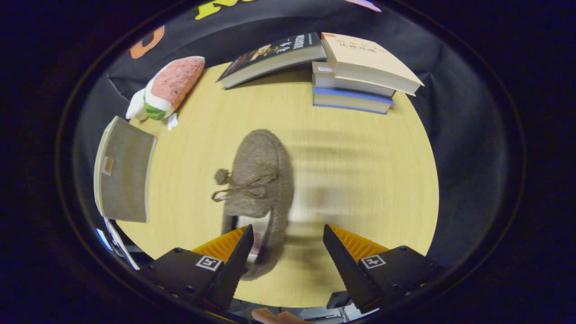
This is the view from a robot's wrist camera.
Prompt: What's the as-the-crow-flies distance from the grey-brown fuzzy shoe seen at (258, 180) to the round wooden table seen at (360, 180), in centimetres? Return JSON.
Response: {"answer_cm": 14.7}

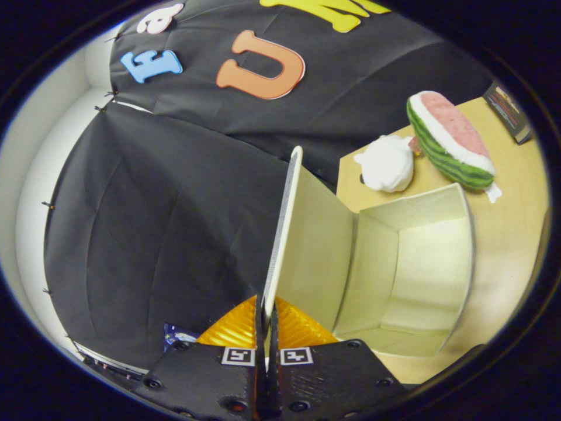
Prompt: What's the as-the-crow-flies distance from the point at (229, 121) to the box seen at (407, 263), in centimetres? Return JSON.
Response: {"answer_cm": 92.5}

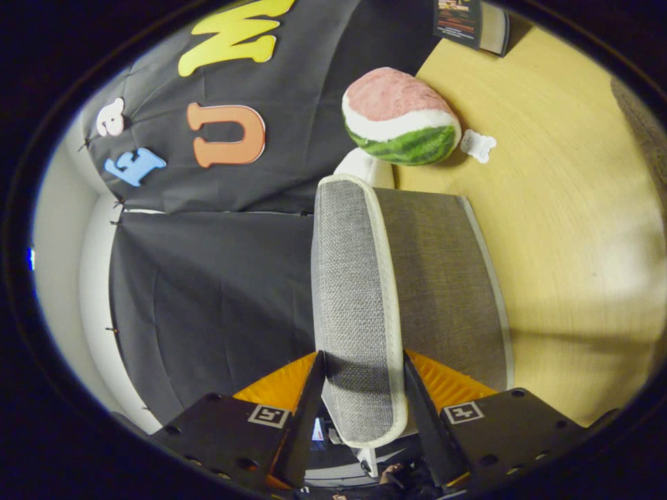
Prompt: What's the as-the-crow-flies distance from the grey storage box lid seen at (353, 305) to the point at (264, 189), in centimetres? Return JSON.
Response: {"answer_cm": 90.7}

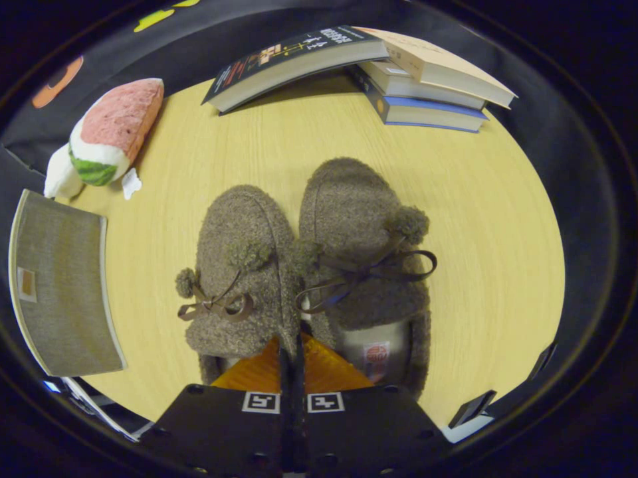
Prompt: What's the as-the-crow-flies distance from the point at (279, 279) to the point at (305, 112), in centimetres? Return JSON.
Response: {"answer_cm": 24.5}

